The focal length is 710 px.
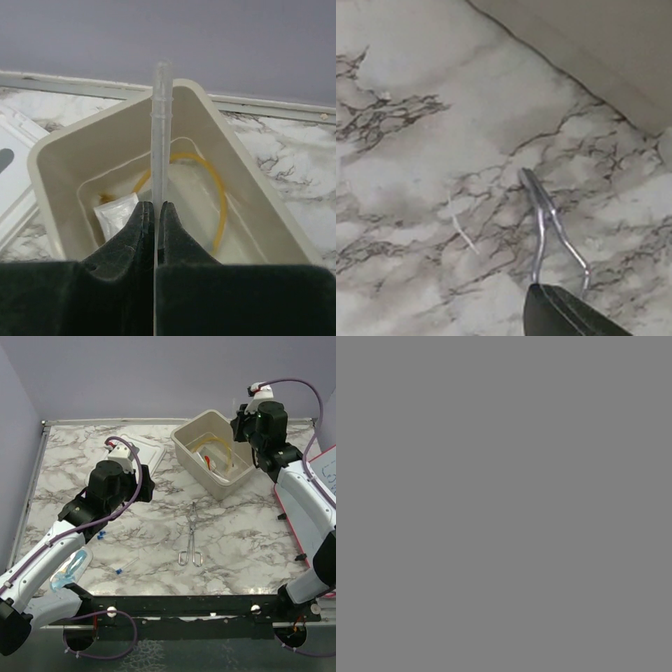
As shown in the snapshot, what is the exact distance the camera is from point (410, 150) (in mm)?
399

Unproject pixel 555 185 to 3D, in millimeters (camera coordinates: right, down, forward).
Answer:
(28, 11, 428)

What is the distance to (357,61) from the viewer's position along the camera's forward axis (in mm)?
404

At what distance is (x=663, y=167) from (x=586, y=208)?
6.2 centimetres

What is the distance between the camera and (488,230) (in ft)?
1.319

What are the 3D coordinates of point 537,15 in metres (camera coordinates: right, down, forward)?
(0.016, -0.085, 0.408)

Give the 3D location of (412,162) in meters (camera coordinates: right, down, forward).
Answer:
(-0.053, -0.003, 0.397)

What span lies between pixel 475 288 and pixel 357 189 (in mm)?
84

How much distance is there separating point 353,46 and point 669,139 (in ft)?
0.677

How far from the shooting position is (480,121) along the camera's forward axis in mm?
421

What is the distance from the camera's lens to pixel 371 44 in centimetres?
41.0

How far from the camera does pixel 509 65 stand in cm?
44.1

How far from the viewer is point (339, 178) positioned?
37.8 cm

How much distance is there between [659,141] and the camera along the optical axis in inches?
18.32

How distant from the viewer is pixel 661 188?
17.92 inches

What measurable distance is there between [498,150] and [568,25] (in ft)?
0.263
